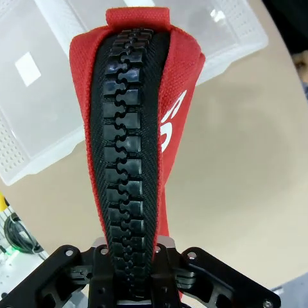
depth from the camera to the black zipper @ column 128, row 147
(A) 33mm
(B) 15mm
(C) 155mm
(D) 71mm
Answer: (D) 71mm
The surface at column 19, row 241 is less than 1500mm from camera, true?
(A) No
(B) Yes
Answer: (B) Yes
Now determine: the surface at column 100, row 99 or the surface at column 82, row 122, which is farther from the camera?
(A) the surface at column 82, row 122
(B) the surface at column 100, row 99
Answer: (A) the surface at column 82, row 122
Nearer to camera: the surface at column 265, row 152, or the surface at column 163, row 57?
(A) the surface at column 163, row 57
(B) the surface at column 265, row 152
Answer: (A) the surface at column 163, row 57
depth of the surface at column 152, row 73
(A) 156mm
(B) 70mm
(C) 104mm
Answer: (B) 70mm
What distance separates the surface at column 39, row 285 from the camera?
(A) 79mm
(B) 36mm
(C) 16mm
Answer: (A) 79mm
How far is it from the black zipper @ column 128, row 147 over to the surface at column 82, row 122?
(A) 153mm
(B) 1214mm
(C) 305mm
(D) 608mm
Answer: (C) 305mm
